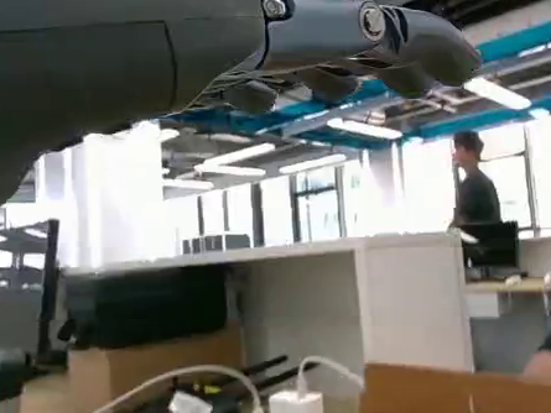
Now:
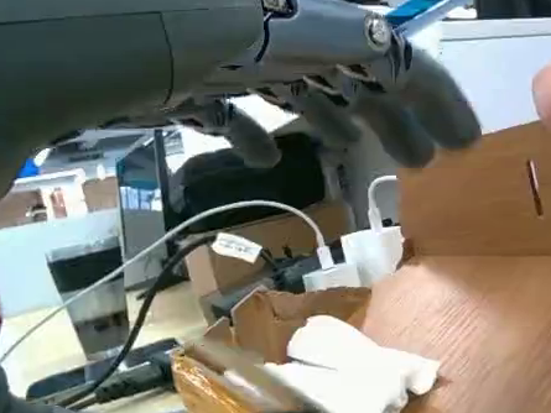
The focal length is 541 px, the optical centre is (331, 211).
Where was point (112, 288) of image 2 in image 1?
[8, 407]
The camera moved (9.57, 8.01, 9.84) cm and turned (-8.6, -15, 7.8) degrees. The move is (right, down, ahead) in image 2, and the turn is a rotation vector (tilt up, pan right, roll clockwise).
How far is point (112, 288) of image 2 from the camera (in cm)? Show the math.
Match in image 1: (8, 407)
Lens distortion: small
With the camera's turn undone = (8, 407) rotated by (8.6, 15, -7.8) degrees = (206, 331)
Shift in x = 206 - 112 = 94 px
Pixels from centre = 206 - 331 = -125 px
Depth = (focal length * move right - pixels from centre * move ahead) / shift = (541 * 9.57 - (-125) * 9.84) / 94 = (5177.37 - (-1230)) / 94 = 6407.37 / 94 = 68.2 cm
